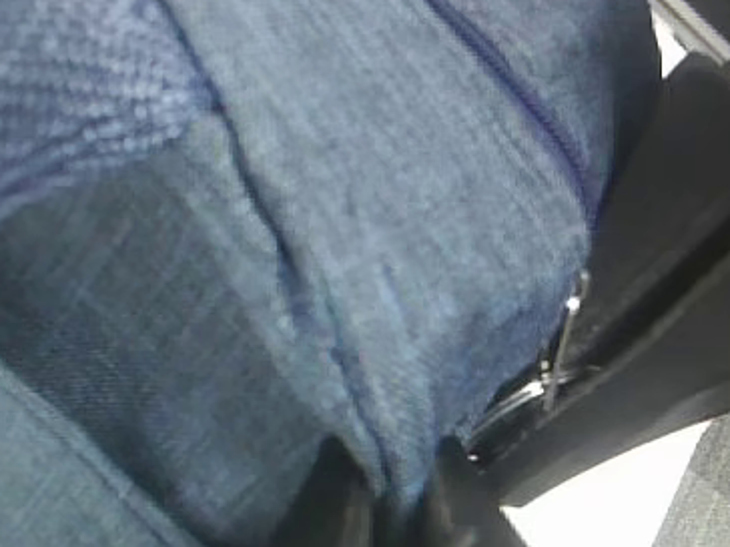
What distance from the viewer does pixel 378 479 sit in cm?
10.5

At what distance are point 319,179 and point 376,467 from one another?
0.032 m

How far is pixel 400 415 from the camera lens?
0.107 m

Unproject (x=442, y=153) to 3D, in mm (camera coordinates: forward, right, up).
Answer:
(116, 9, 14)

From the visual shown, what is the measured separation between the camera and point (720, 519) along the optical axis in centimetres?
122.4

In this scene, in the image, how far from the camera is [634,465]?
13.51 inches

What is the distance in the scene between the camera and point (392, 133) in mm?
113

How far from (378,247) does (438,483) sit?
0.026 m

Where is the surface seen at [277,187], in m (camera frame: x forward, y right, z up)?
(0.104, -0.009, 0.009)

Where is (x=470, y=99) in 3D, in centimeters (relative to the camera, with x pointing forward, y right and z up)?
(11.9, 1.3, 2.1)

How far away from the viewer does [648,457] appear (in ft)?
1.140

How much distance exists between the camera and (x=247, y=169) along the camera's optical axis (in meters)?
0.103

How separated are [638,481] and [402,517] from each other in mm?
258

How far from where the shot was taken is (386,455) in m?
0.106

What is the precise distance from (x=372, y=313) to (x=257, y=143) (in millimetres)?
22

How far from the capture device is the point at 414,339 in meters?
0.109

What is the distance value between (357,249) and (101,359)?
41 millimetres
